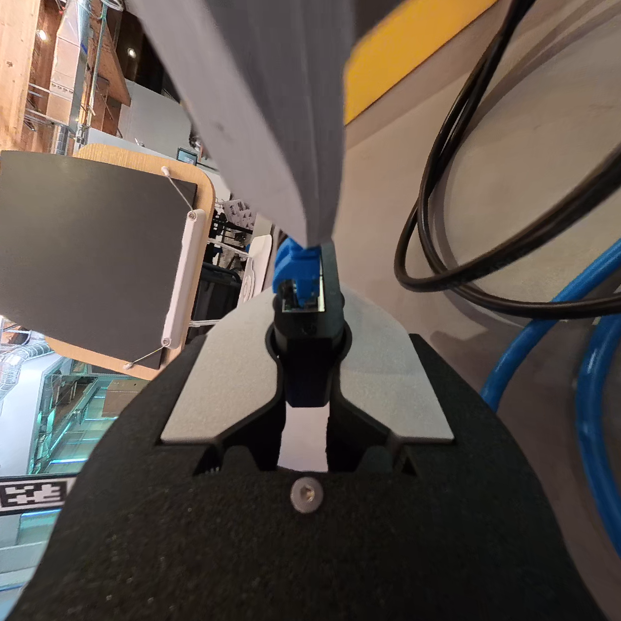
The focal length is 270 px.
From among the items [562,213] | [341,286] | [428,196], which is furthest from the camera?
[428,196]

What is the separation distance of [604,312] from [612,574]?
0.080 m

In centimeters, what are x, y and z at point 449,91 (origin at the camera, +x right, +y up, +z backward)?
(8.9, 14.1, -17.0)

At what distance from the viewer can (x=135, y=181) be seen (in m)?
0.400

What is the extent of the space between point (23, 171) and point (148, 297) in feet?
1.102

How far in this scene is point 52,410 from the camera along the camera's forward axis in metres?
4.887

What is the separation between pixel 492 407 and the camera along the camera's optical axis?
0.347 feet

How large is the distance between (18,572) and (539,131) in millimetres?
7504

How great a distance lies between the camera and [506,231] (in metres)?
0.125

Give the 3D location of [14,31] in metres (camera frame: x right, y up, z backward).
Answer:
(-3.848, 3.632, -3.474)

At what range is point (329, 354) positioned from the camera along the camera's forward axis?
0.084 m

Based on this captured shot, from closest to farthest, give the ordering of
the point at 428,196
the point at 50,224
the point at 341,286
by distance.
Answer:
the point at 341,286
the point at 428,196
the point at 50,224

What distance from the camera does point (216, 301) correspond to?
1746mm

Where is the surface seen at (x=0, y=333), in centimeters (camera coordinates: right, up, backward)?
(-425.1, -31.6, -368.8)

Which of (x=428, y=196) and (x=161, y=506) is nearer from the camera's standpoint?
(x=161, y=506)

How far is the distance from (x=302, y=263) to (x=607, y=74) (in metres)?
0.143

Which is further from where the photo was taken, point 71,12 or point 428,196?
point 71,12

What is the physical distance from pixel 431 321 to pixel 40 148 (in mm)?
6474

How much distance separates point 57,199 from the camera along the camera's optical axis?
0.435 metres

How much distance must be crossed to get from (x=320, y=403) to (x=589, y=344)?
0.316 feet

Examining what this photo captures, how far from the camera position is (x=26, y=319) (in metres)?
0.453

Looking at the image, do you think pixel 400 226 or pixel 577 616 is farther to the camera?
pixel 400 226

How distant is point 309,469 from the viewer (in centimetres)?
24.1
